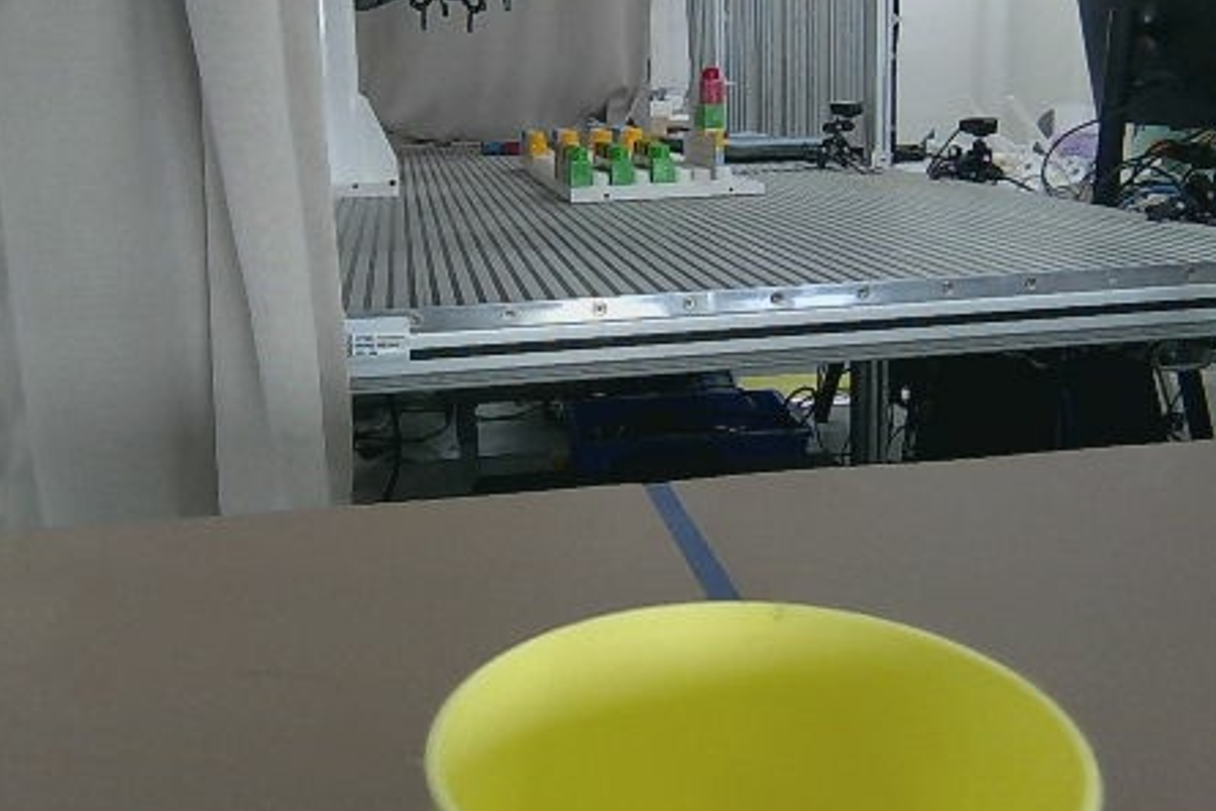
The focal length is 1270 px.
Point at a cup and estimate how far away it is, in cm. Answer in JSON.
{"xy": [703, 795], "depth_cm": 19.4}
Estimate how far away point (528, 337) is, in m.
1.098
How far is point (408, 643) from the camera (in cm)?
38.5
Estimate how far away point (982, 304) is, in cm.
115.9
